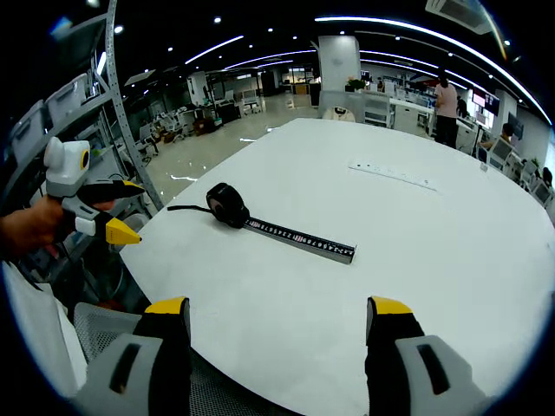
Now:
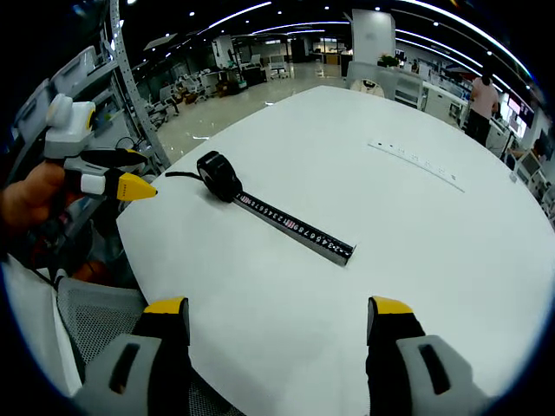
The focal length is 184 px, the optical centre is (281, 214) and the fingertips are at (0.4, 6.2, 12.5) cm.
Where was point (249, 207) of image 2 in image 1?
[259, 230]
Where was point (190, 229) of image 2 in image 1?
[204, 254]
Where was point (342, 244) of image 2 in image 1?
[346, 247]
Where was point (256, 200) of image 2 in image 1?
[265, 223]
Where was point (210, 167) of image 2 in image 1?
[222, 197]
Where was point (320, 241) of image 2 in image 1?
[326, 247]
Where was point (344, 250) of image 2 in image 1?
[348, 250]
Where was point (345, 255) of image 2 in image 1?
[349, 255]
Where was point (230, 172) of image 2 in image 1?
[239, 202]
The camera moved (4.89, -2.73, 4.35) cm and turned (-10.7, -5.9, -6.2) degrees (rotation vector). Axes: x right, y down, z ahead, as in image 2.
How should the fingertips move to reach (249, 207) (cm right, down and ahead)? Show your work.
Match in image 1: (259, 230)
Lens distortion: small
Corrected for the turn = (259, 230) rotated by (10.7, 5.9, 6.2) degrees = (278, 194)
Parallax in x = 278 - 249 = 29 px
Pixels from centre = 278 - 281 = -3 px
Depth = (focal length × move right - pixels from centre × move ahead) / parallax = (184 × 4.89 - (-3) × 4.35) / 29 = (899.76 - (-13.05)) / 29 = 912.81 / 29 = 31.5 cm
Right of the camera = (x - centre x) × depth / focal length = (249 - 281) × 31.5 / 184 = -5.5 cm
Down from the camera = (y - centre y) × depth / focal length = (207 - 214) × 31.5 / 184 = -1.2 cm
From the fingertips = (right, down, depth) - fingertips = (-5.5, -1.2, 31.5) - (0.4, 6.2, 12.5) = (-5.9, -7.4, 19.0) cm
Is that point where the fingertips would close? no
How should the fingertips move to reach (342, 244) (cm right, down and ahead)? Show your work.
Match in image 1: (346, 247)
Lens distortion: small
Corrected for the turn = (346, 247) rotated by (10.7, 5.9, 6.2) degrees = (364, 221)
Parallax in y = 221 - 244 = -23 px
Pixels from centre = 221 - 214 = 7 px
Depth = (focal length × move down - pixels from centre × move ahead) / parallax = (184 × (-2.73) - 7 × 4.35) / (-23) = (-502.32 - 30.45) / (-23) = -532.77 / (-23) = 23.2 cm
Right of the camera ≈ 8.1 cm
Down from the camera ≈ 4.1 cm
From the fingertips = (right, down, depth) - fingertips = (8.1, 4.1, 23.2) - (0.4, 6.2, 12.5) = (7.7, -2.1, 10.7) cm
Is that point where the fingertips would close? no
